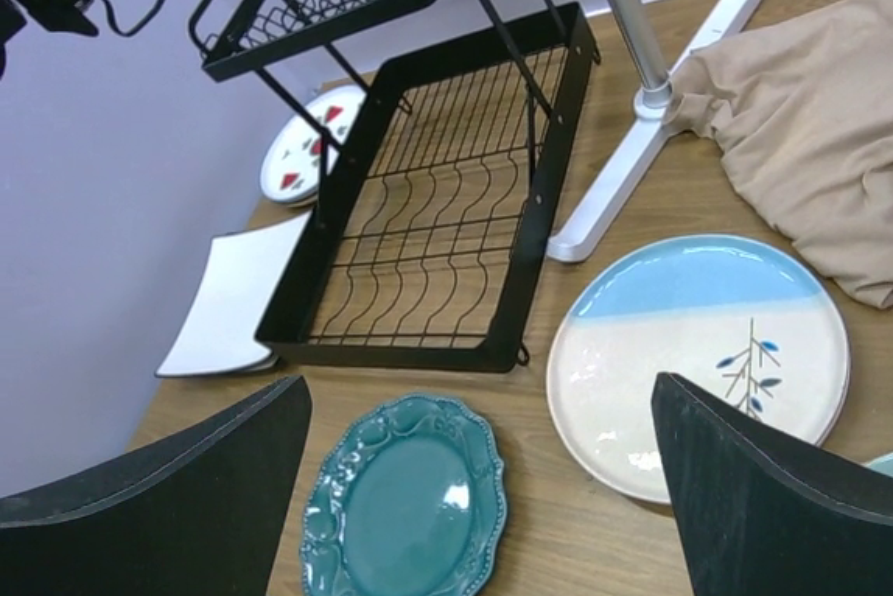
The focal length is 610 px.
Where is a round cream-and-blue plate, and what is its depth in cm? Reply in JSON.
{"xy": [724, 312], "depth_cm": 44.2}
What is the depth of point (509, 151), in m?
0.66
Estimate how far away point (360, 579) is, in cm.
49.2
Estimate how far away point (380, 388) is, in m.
0.60
